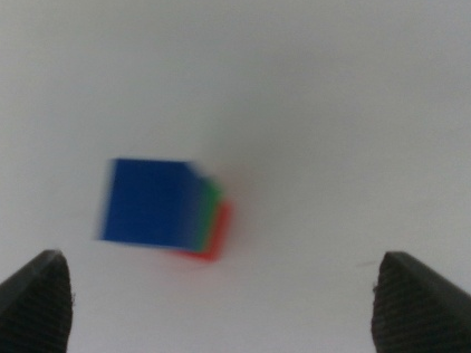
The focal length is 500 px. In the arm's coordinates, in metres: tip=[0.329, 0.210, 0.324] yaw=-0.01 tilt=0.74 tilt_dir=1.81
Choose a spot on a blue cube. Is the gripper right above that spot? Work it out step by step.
Blue cube: at (149, 207)
Where the gripper would land: (289, 329)
Error right in the image ≈ -0.071 m
Error up in the image ≈ 0.064 m
Image right, in the arm's axes = (cos(yaw), sin(yaw)) = (cos(-0.01), sin(-0.01)) = (1.000, -0.010)
Image up, in the arm's axes = (-sin(yaw), cos(yaw)) = (0.010, 1.000)
Move = error right * image right + error up * image up = -0.071 * (1.000, -0.010) + 0.064 * (0.010, 1.000) = (-0.070, 0.065) m
Goal = tip + move = (0.329, 0.210) + (-0.070, 0.065) = (0.259, 0.275) m
Length of the move = sqrt((-0.070)^2 + 0.065^2) = 0.096 m
Lined up (within 0.02 m)? 0.096 >= 0.02, so no
